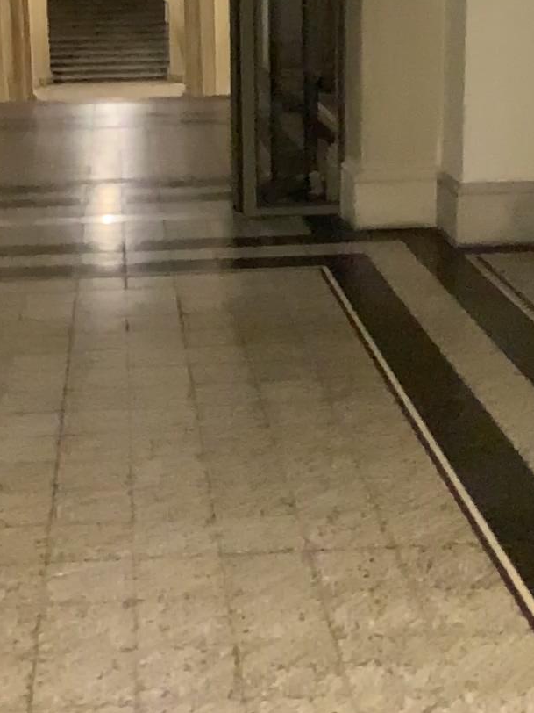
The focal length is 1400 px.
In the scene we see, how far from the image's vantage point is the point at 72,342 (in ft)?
15.6

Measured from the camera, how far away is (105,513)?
3461 mm

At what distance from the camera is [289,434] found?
156 inches

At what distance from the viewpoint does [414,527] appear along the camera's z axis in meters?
3.40

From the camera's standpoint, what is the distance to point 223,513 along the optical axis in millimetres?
3463

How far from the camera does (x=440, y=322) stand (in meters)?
5.01
